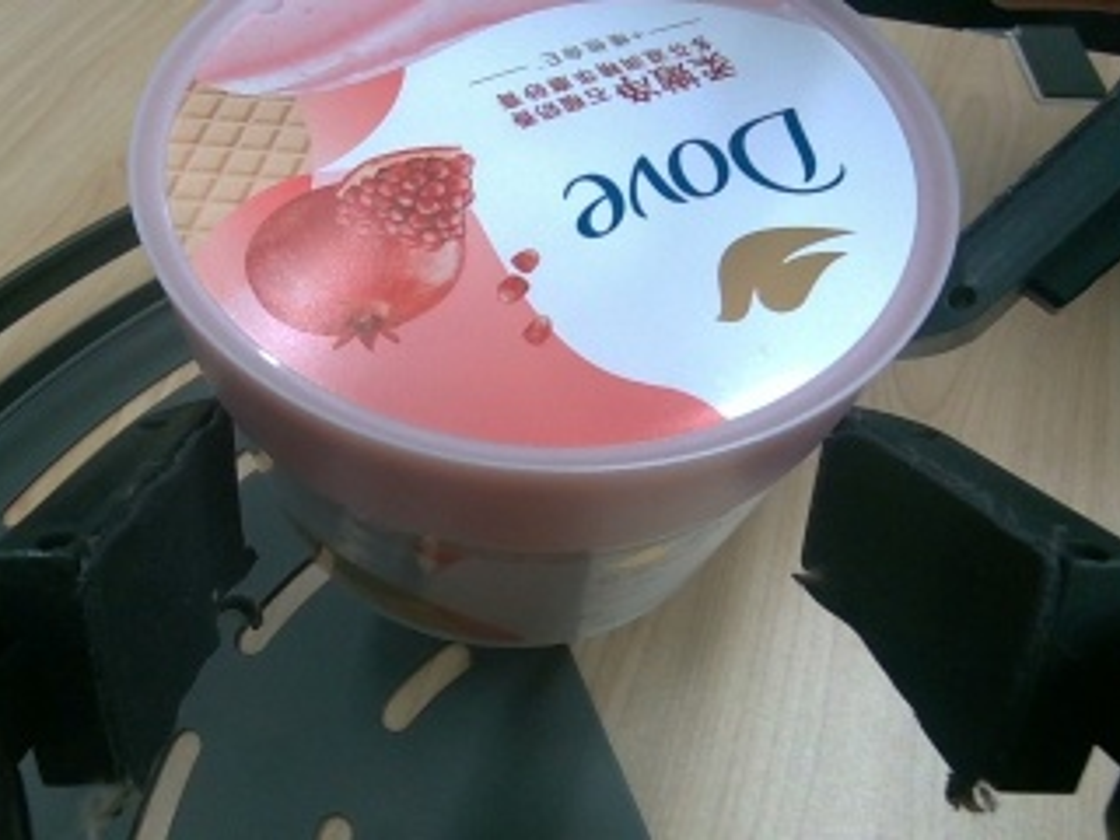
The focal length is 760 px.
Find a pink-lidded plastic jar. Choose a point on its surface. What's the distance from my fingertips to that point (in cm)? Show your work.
Where the fingertips would meet: pixel (519, 470), depth ≈ 11.4 cm
Pink-lidded plastic jar: pixel (551, 232), depth ≈ 7.4 cm
Ahead = object depth - fingertip depth = 7.4 - 11.4 = -4.0 cm
Right of the fingertips ≈ 0.0 cm
Down from the fingertips ≈ -2.6 cm
Straight-line distance = √(ahead² + right² + down²) = √((-4.0)² + 0.0² + (-2.6)²) = 4.8 cm
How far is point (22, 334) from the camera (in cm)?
24.1
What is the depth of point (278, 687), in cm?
18.3
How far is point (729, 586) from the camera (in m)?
0.189
